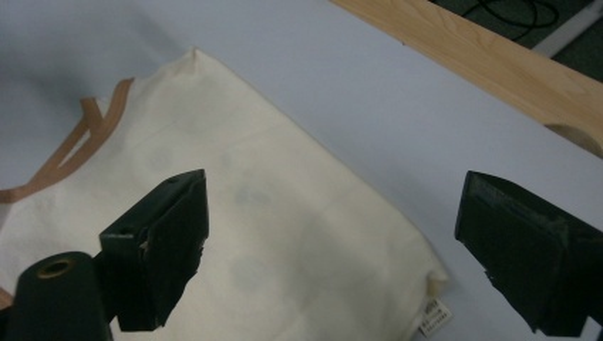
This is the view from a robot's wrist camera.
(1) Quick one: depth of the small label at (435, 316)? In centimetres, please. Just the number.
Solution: 16.5
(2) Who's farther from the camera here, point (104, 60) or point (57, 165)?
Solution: point (104, 60)
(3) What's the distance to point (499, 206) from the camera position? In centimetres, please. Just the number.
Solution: 7.7
